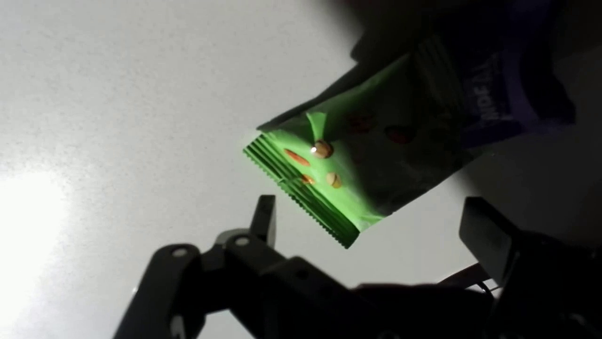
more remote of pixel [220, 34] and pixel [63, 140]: pixel [63, 140]
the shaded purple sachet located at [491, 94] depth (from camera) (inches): 5.7
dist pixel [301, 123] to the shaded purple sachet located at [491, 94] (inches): 3.2
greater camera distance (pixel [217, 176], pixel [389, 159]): pixel [217, 176]
